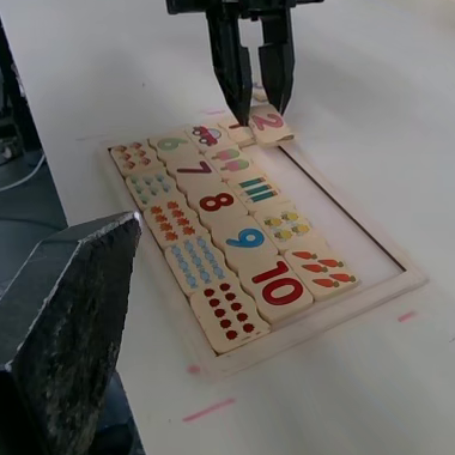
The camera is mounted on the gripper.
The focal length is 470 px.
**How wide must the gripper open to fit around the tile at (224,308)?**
Roughly 2.8 centimetres.

